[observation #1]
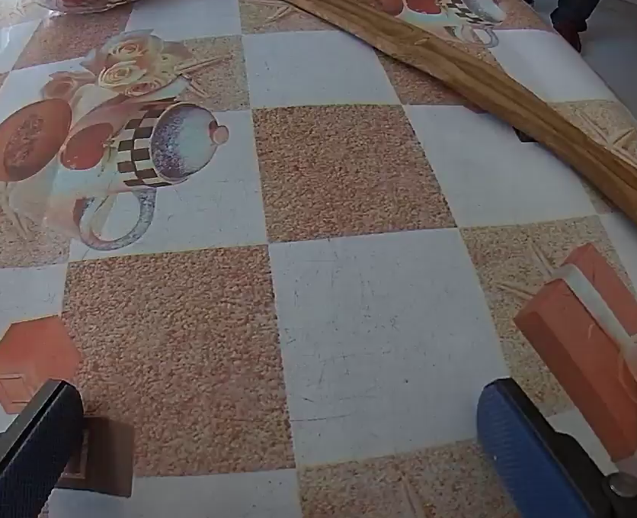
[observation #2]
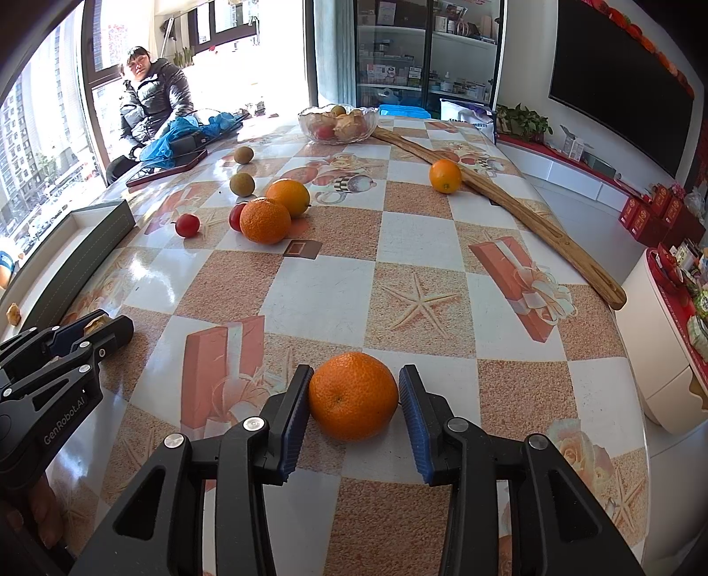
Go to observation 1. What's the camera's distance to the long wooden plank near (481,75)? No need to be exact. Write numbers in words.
Nineteen centimetres

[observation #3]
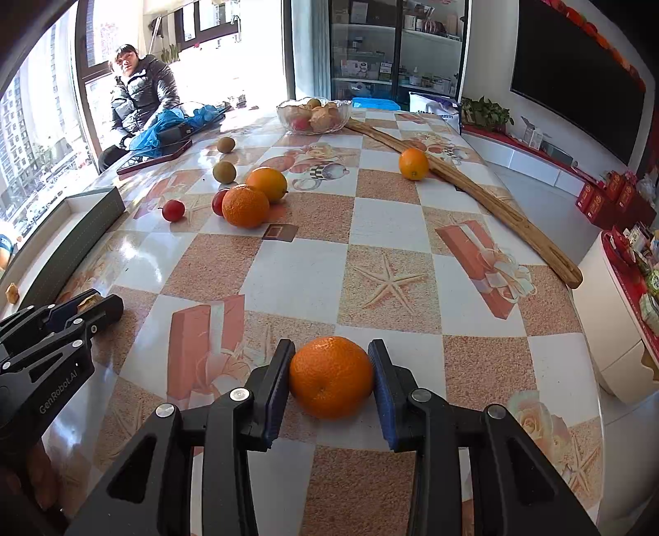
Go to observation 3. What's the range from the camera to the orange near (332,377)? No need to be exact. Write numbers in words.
Nine centimetres

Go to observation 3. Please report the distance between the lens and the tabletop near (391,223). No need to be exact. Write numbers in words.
Twenty centimetres

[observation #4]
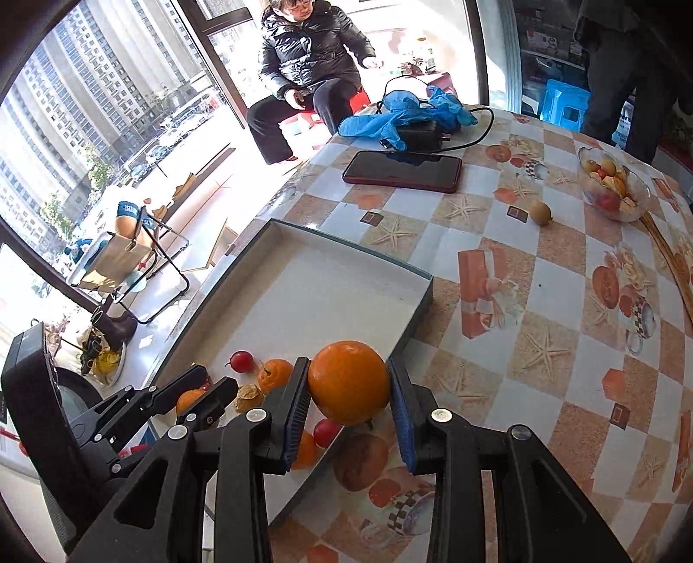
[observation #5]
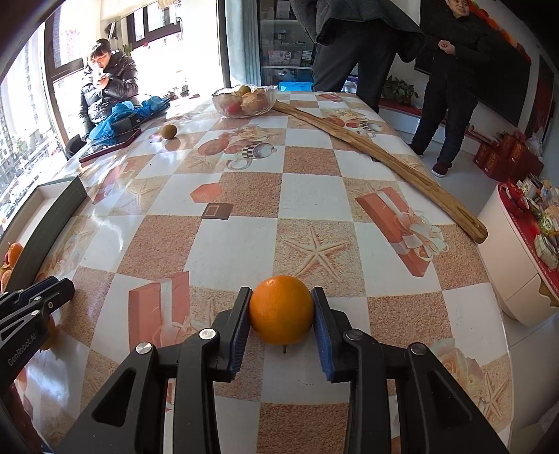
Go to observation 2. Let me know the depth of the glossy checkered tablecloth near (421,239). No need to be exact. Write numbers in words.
Twenty centimetres

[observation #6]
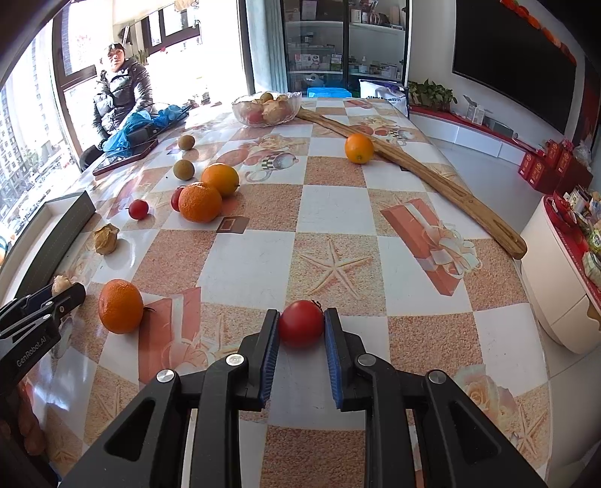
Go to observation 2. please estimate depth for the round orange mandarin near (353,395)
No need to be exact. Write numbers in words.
Nine centimetres

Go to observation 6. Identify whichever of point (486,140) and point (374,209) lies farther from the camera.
Point (486,140)

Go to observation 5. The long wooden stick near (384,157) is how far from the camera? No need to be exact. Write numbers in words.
Twenty-two centimetres

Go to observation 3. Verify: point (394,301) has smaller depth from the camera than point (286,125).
Yes

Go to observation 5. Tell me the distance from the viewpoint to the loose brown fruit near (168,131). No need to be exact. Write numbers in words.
Twenty-eight centimetres

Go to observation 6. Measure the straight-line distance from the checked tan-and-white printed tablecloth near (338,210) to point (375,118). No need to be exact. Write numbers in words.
Thirty centimetres

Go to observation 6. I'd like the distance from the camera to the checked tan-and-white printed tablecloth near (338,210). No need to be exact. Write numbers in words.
Nineteen centimetres

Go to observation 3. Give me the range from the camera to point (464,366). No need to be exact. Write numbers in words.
Twelve centimetres

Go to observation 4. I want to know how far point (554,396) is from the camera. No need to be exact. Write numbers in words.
Sixteen centimetres

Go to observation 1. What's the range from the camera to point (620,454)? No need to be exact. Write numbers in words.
Eleven centimetres

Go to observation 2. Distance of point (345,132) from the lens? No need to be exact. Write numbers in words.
Thirty-three centimetres

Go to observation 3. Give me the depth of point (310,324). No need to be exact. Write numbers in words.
Fourteen centimetres

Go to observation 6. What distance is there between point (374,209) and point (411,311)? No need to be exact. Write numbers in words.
Ten centimetres

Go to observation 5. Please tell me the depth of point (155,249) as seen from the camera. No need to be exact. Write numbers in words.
Fifteen centimetres

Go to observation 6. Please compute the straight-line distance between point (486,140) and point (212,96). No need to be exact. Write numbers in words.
Two hundred twenty-four centimetres

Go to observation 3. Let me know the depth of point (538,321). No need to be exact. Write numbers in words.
Thirteen centimetres

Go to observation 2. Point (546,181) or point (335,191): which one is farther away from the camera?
Point (546,181)

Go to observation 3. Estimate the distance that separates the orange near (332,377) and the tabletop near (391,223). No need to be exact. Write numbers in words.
Fifteen centimetres

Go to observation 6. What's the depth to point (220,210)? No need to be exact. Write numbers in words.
Eighteen centimetres

